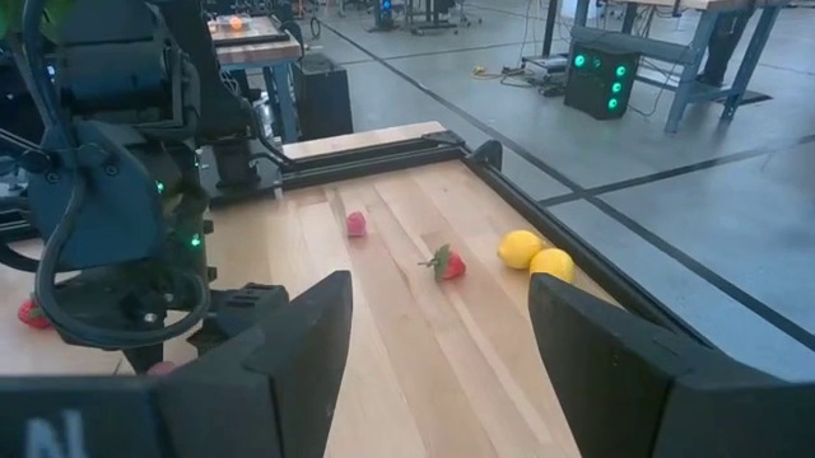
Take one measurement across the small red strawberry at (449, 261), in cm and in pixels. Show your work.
Physical size ≈ 3.5 cm
Edge pixels: (434, 274), (459, 254)
Size in pixels = √((459 - 434)² + (274 - 254)²) = 32 px
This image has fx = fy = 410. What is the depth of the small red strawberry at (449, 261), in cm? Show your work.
Distance from the camera = focal length × physical size / size in pixels = 410 × 3.5 / 32 = 44.8 cm
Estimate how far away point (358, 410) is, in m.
0.331
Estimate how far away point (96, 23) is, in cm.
25.1
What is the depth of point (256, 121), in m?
0.580
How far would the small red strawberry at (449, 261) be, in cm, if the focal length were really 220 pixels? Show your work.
Distance from the camera = focal length × physical size / size in pixels = 220 × 3.5 / 32 = 24.1 cm
